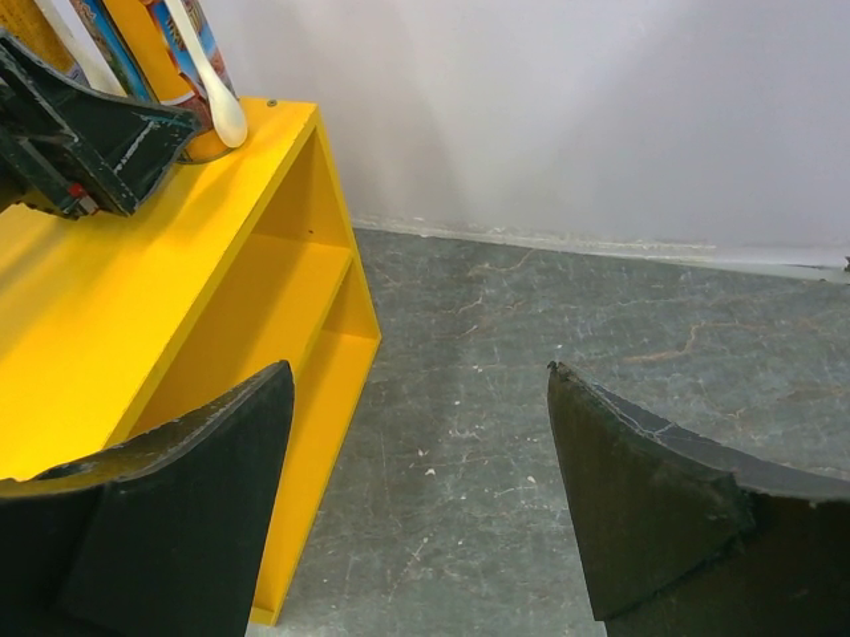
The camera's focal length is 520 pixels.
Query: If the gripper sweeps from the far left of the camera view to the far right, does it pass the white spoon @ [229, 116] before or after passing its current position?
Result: before
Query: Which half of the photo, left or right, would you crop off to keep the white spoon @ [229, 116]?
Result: right
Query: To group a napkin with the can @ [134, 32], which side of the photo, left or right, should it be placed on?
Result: left
